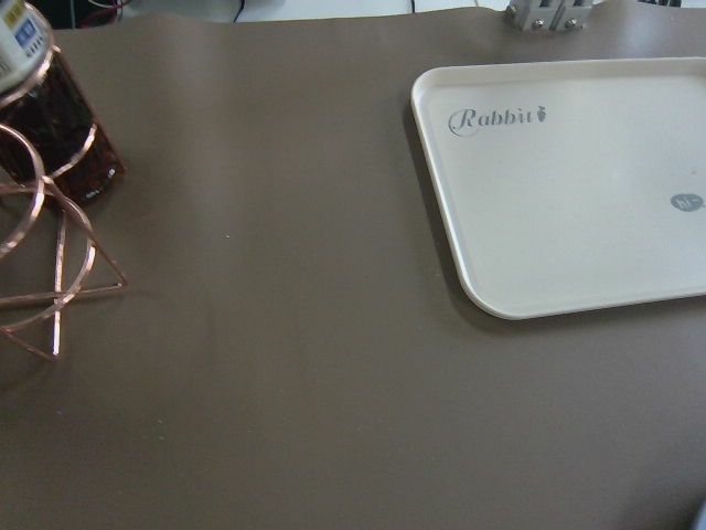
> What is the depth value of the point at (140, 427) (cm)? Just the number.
30.0
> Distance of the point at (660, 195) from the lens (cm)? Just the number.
40.5
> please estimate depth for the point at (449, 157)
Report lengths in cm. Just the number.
40.4
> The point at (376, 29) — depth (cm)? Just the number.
46.0
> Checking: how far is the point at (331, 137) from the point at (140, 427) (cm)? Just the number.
24.7
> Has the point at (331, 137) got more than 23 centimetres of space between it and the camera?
yes
